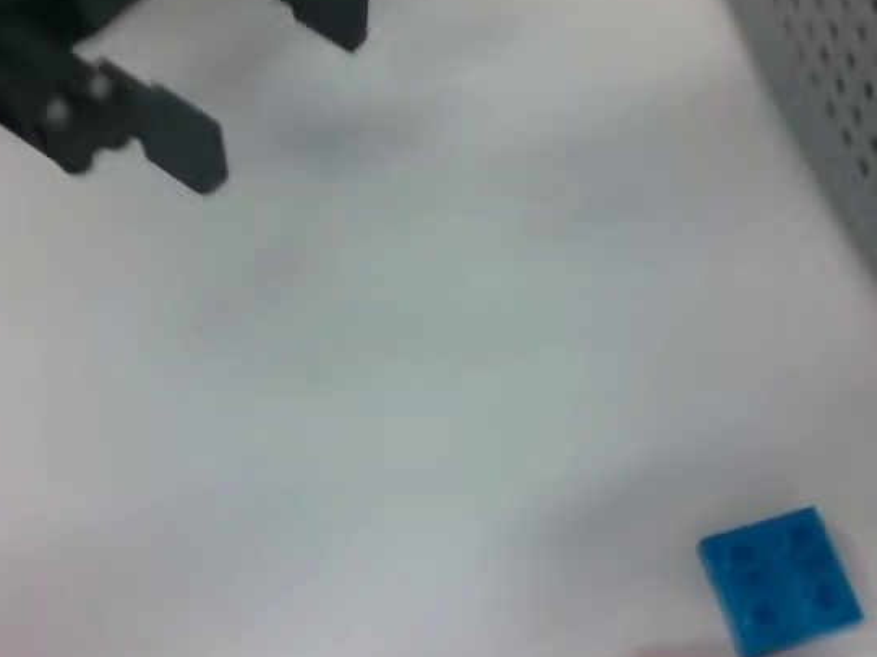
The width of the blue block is 3.2 cm.
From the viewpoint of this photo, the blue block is 26.1 cm away.
